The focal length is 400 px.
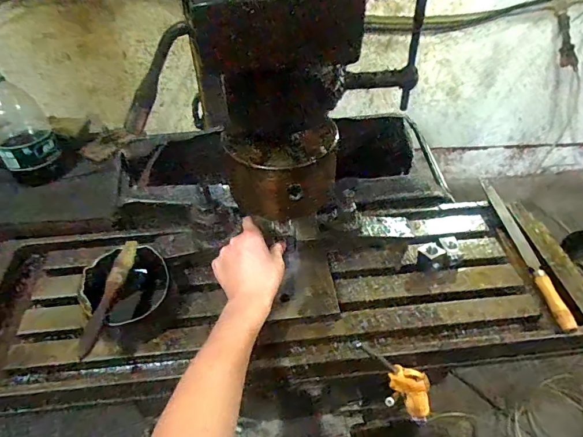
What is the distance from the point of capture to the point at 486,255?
57.5 centimetres

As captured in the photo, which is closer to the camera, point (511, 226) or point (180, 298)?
point (180, 298)

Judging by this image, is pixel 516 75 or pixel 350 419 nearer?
pixel 350 419

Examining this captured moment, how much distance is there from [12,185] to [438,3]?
1607 mm

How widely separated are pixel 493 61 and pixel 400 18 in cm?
47.1

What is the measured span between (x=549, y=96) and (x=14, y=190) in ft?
6.898

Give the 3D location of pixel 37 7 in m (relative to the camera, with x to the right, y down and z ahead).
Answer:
(-0.873, -0.725, 1.380)

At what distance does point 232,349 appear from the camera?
14.36 inches

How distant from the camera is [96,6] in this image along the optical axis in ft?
4.580

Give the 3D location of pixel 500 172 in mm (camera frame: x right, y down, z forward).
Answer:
(1052, -231, 2025)

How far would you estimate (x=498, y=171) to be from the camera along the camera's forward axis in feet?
6.612

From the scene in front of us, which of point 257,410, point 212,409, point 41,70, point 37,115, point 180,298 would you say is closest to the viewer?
point 212,409

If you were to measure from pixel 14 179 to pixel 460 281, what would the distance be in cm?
141.5

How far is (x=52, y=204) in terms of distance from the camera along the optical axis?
137.8cm

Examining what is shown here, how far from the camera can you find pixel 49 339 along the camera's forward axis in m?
0.504

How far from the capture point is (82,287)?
46.7 centimetres

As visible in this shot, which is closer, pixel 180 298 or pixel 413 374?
pixel 413 374

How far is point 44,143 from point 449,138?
5.366 ft

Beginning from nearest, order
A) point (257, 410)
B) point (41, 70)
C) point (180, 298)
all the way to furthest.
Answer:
point (180, 298), point (257, 410), point (41, 70)

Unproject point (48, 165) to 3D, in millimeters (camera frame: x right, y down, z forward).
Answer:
(-810, -178, 1337)

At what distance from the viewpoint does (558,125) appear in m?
1.815

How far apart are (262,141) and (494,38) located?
1.517 m

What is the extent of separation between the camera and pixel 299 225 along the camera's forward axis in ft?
1.790
